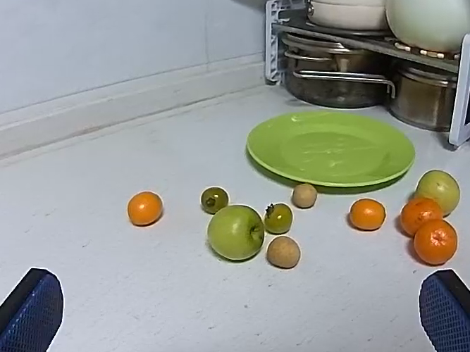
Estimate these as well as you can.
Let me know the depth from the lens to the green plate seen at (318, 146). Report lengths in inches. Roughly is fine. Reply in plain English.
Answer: In camera coordinates, the green plate seen at (318, 146) has a depth of 23 inches.
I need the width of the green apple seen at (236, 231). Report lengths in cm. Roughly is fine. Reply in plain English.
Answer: The estimated width of the green apple seen at (236, 231) is 5 centimeters.
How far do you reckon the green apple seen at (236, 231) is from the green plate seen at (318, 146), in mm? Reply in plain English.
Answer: The straight-line distance between the green apple seen at (236, 231) and the green plate seen at (318, 146) is 260 millimeters.
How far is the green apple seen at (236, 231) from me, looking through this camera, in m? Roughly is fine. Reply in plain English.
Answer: The camera sees the green apple seen at (236, 231) at a depth of 0.36 meters.
